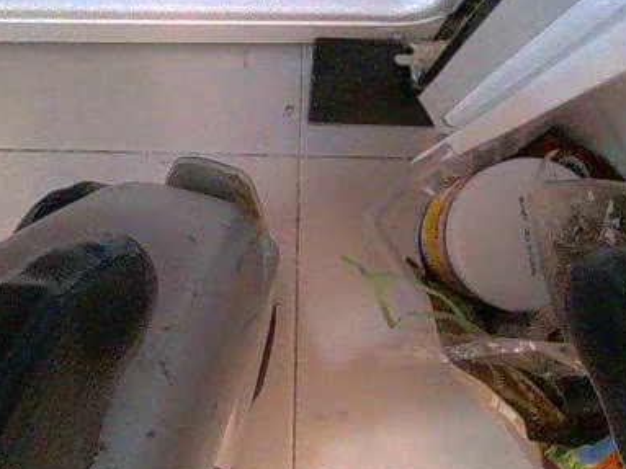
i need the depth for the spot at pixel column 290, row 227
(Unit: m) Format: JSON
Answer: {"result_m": 0.591}
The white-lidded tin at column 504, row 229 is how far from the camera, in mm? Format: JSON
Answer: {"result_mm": 409}
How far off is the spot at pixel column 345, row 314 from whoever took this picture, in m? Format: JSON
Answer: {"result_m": 0.591}
